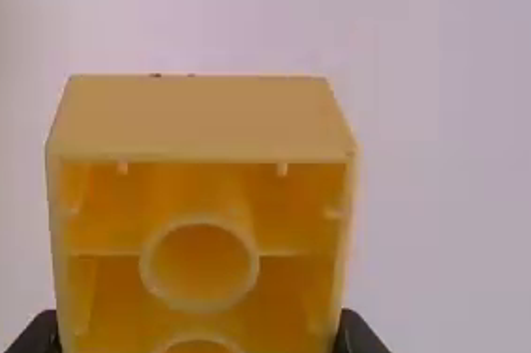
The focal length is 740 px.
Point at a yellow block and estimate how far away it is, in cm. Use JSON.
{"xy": [199, 314], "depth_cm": 8.3}
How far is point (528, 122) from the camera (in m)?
0.261
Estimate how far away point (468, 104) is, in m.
0.248
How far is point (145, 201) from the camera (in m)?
0.079
